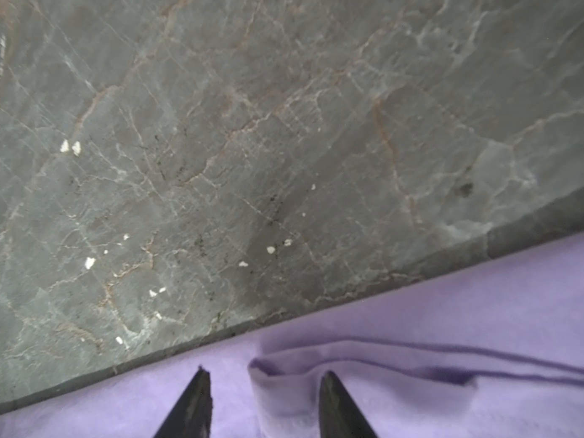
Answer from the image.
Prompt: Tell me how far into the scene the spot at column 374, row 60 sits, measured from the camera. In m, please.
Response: 0.100m

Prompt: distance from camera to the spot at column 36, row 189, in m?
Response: 0.133m

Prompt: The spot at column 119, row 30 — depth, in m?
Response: 0.116m

